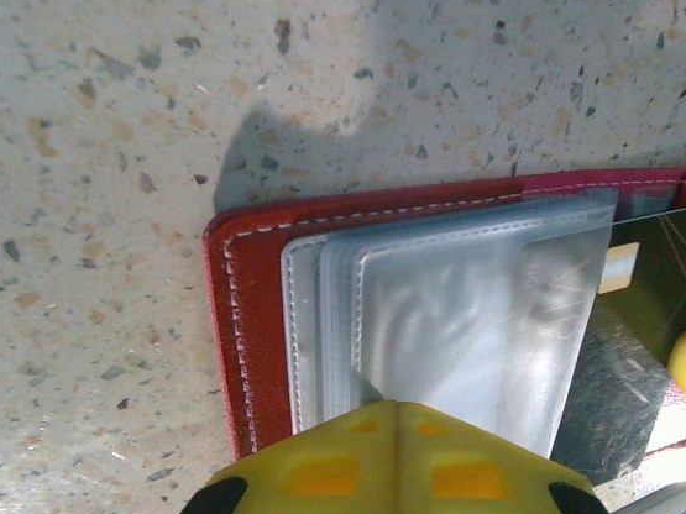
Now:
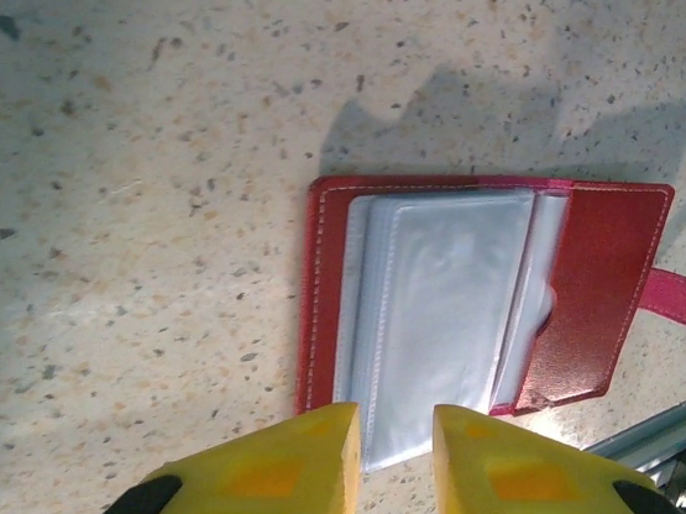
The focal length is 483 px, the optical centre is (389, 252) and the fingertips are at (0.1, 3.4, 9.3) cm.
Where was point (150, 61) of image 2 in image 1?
out of view
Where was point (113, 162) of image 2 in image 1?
out of view
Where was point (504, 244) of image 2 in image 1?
[562, 285]
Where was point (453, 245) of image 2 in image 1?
[470, 298]
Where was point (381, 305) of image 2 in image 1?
[354, 399]
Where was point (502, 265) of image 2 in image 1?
[561, 316]
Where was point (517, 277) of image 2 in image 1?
[587, 331]
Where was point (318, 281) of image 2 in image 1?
[245, 373]
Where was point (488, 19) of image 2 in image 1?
out of view
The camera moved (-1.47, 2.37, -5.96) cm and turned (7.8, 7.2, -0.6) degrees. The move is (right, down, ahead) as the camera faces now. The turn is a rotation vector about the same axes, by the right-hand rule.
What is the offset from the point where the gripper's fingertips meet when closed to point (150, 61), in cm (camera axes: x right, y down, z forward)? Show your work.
Same point in image 1: out of view, so can't triangulate
Depth by eye ~ 10.0 cm
Right of the camera = (x - centre x) * depth / focal length = (150 - 389) * 10.0 / 483 = -4.9 cm
Down from the camera = (y - centre y) * depth / focal length = (61 - 252) * 10.0 / 483 = -4.0 cm
Offset = (right, down, depth) - fingertips = (-4.9, -4.0, 10.0) - (0.1, 3.4, 9.3) = (-5.0, -7.4, 0.7) cm
If I closed now, would that point be between the fingertips? no
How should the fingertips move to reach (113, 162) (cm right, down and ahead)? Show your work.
Same point in image 1: out of view, so can't triangulate
Depth by eye ~ 10.3 cm
Right of the camera = (x - centre x) * depth / focal length = (113 - 389) * 10.3 / 483 = -5.9 cm
Down from the camera = (y - centre y) * depth / focal length = (162 - 252) * 10.3 / 483 = -1.9 cm
Offset = (right, down, depth) - fingertips = (-5.9, -1.9, 10.3) - (0.1, 3.4, 9.3) = (-6.0, -5.3, 1.0) cm
If I closed now, would that point be between the fingertips? no
